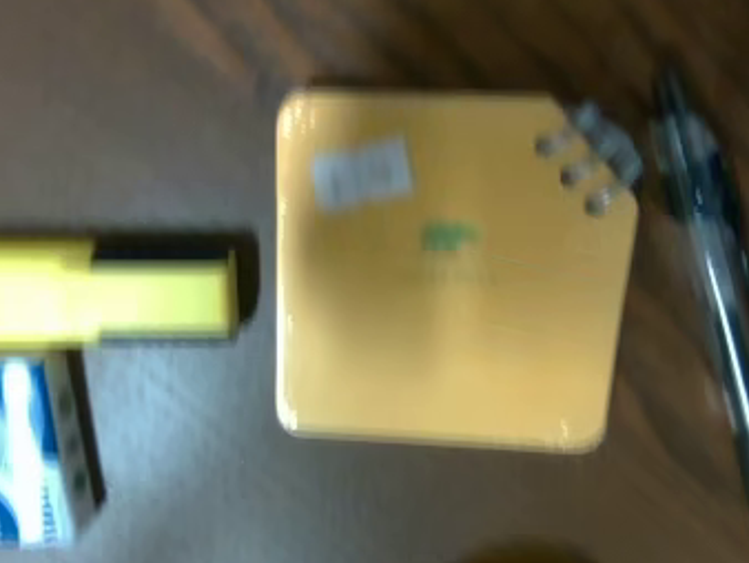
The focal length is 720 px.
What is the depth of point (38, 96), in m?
0.172
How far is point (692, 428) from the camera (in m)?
0.183
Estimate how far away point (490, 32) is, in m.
0.160
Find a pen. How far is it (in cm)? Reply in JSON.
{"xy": [701, 196], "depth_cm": 15.9}
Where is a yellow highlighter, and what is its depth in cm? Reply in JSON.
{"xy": [12, 295], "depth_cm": 17.3}
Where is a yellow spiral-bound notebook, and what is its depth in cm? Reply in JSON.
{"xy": [455, 202], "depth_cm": 15.9}
